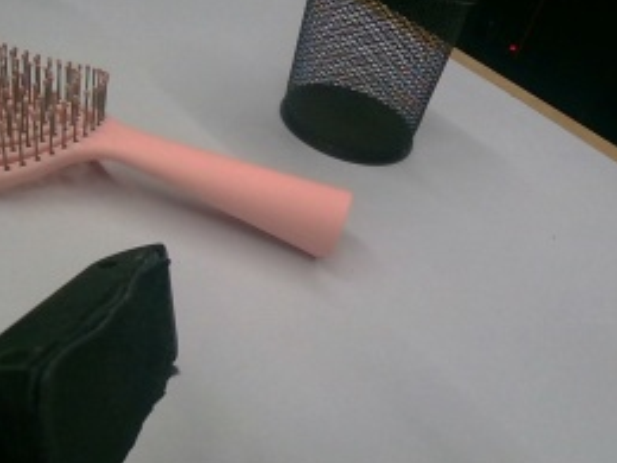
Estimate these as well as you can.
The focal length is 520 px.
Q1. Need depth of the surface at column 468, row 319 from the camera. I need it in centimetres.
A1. 21

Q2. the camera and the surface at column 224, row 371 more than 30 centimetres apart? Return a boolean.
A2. false

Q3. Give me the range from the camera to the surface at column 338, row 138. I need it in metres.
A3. 0.28

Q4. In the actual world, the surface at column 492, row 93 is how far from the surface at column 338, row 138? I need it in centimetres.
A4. 22

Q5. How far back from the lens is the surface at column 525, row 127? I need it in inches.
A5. 15

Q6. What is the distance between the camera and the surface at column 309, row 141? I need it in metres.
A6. 0.28

